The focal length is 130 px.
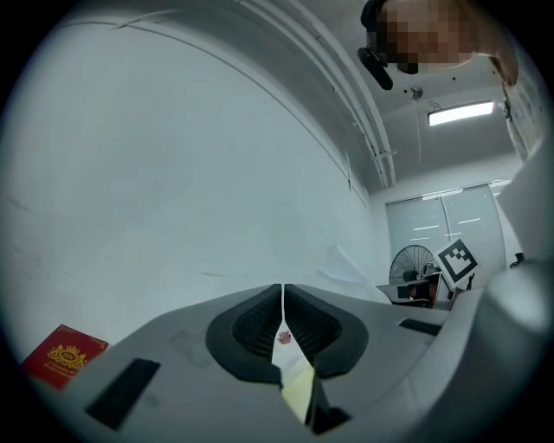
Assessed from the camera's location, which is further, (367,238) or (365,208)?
(365,208)

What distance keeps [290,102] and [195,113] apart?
2.730 ft

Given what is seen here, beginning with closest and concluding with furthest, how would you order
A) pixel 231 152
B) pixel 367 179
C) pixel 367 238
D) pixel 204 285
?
1. pixel 204 285
2. pixel 231 152
3. pixel 367 238
4. pixel 367 179

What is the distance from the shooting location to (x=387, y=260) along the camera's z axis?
1813 millimetres

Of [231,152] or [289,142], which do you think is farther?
[289,142]

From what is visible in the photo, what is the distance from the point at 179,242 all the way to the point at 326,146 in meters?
1.359

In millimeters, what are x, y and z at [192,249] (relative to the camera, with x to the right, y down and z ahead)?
(-245, 83, 328)

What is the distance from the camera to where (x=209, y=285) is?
0.339m

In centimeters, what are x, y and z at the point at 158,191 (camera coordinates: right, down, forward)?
(-33.2, -8.0, 28.3)

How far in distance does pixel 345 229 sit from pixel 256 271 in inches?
37.93

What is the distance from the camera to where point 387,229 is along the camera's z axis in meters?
1.962

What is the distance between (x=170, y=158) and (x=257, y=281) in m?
0.504

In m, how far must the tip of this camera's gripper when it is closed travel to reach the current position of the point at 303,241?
0.574

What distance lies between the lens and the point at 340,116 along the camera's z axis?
1836mm

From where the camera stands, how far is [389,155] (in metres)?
1.449

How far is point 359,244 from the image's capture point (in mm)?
1372

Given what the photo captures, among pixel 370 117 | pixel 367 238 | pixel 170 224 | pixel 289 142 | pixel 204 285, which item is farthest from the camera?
pixel 367 238

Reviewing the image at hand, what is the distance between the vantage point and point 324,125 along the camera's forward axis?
138.3 cm

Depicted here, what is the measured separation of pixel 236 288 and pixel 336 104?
276.4cm

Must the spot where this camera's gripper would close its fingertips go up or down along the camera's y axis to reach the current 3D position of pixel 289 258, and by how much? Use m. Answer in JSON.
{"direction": "down", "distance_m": 0.120}

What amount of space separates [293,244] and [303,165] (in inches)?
19.85

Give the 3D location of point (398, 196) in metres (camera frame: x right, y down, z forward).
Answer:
(2.297, -0.456, 1.966)

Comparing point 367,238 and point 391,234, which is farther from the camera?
point 391,234

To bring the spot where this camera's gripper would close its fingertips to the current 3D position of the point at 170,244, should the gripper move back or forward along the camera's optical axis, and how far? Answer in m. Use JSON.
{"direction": "forward", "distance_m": 0.181}

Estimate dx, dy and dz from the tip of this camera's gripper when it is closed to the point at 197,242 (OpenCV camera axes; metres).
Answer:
(-0.243, 0.011, 0.232)

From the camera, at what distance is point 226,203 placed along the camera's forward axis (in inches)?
16.61

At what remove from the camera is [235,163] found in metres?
0.465
